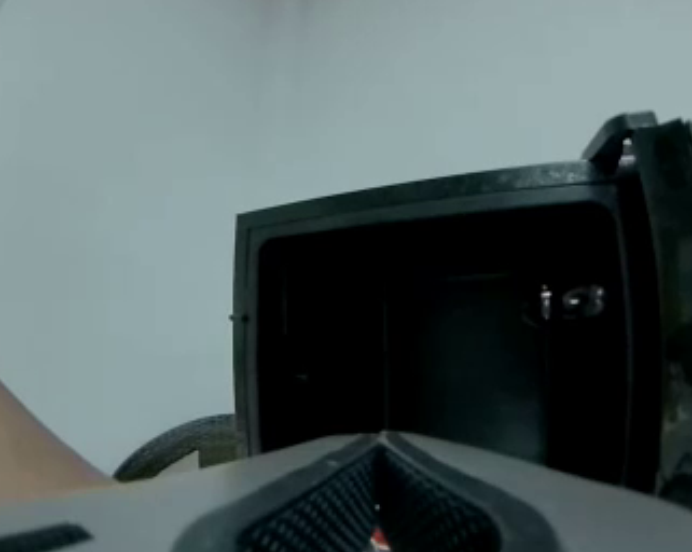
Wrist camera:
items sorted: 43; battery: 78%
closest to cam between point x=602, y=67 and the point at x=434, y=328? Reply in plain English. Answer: The point at x=434, y=328 is nearer the lens.
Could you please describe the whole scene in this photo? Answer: A dark, box-like compartment with an open front stands against a plain, pale wall. Part of a grey gripper with black ribbed surfaces fills the bottom of the view. A curved, dark, textured object is partly visible to the left of the compartment, and a tan shape shows at the left edge.
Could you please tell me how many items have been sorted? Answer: So far, 43 items have been sorted.
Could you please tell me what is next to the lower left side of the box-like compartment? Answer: A curved, textured object is next to the lower left side of the compartment.
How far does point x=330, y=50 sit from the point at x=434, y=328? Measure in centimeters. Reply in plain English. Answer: About 111 cm.
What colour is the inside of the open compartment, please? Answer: Mostly black
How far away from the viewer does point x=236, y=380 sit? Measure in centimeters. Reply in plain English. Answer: About 32 cm from the camera.
